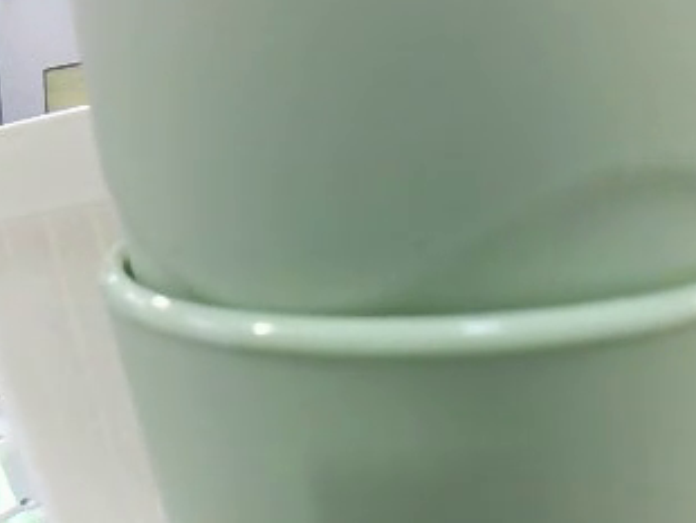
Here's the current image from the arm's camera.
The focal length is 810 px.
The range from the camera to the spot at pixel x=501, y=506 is 62 mm.
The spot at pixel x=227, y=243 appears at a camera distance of 64 mm.
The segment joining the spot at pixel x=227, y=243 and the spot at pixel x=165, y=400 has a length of 18 mm.
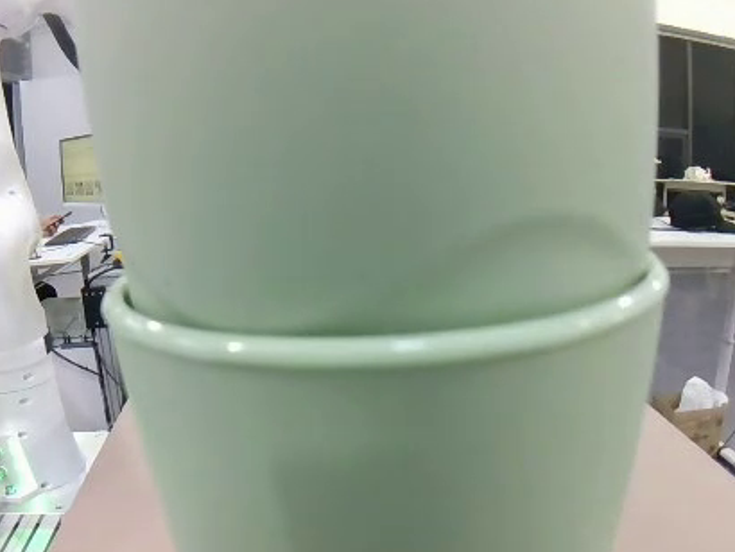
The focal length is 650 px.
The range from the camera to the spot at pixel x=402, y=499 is 64 mm.
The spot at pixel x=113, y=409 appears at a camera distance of 2440 mm.
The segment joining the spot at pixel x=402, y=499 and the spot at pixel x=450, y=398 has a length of 13 mm.
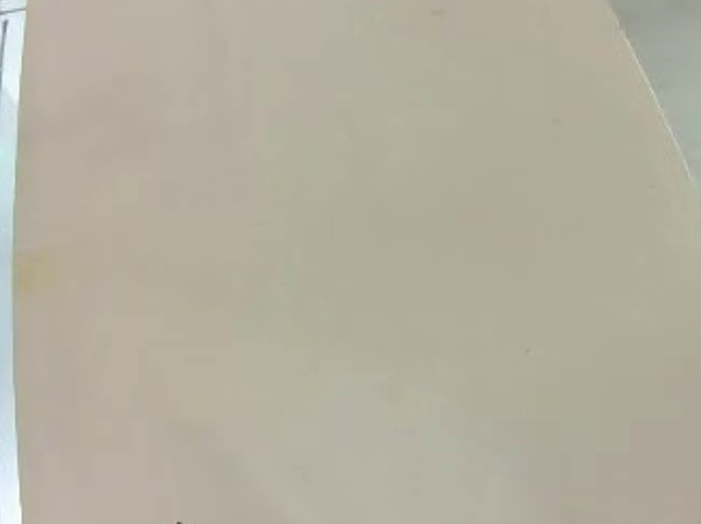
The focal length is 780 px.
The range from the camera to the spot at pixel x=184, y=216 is 621 mm.
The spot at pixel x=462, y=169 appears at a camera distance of 654 mm.
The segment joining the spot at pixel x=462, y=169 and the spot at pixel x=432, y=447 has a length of 243 mm.
